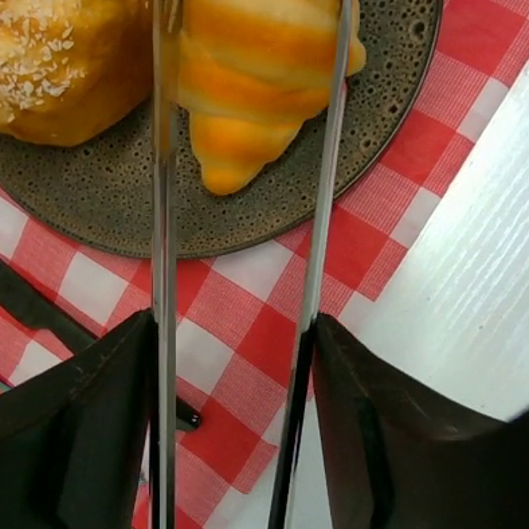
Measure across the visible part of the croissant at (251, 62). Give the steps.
Actual size: about 5.6 cm
Edges: (180, 57), (331, 69)
Size in the image = sqrt((331 - 180)^2 + (69 - 57)^2) = 151 px
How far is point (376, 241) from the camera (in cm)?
24.3
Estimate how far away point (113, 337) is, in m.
0.122
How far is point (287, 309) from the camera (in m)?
0.251
